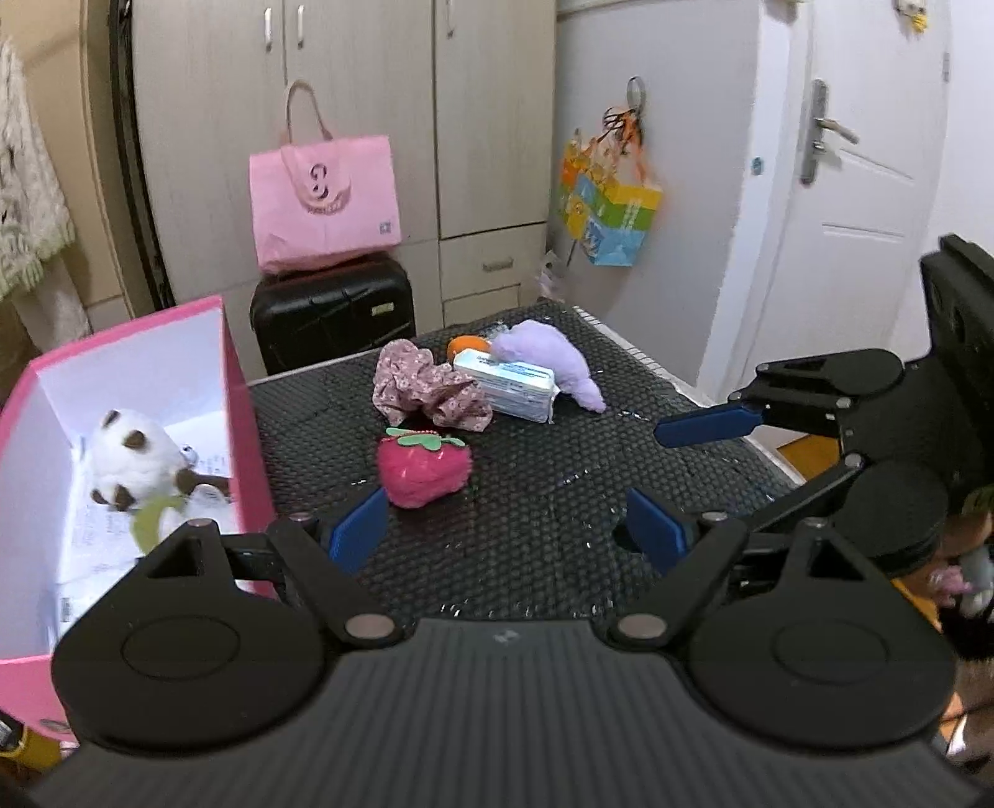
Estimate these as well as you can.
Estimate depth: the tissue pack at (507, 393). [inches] 14.1 inches
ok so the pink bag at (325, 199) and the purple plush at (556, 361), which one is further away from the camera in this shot the pink bag
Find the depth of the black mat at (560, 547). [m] 0.281 metres
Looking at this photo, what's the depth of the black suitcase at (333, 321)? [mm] 901 millimetres
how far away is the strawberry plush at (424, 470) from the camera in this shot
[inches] 11.4 inches
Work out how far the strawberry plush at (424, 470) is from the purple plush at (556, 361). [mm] 142 millimetres
